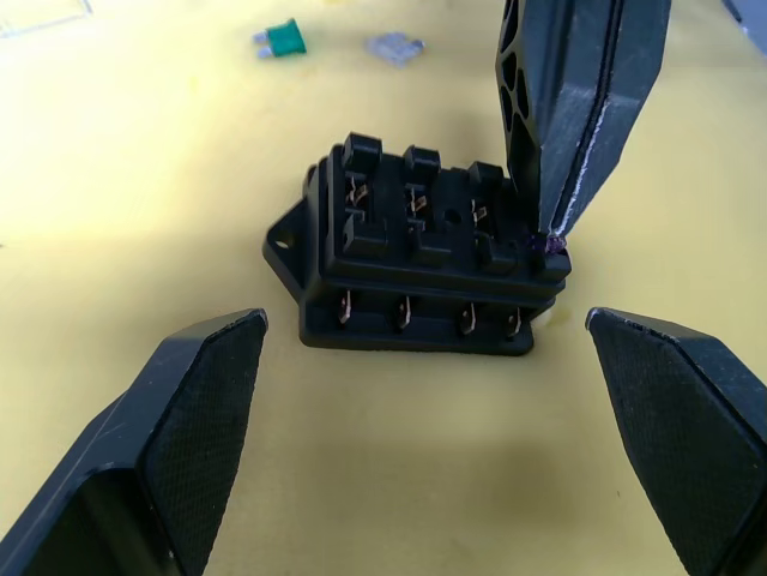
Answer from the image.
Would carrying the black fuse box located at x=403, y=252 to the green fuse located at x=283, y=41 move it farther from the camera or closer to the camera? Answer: Farther.
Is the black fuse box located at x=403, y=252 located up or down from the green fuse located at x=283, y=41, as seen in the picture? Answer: Down.
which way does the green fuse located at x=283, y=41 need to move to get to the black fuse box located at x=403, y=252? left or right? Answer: Right.
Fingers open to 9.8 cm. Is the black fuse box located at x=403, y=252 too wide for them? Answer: No.
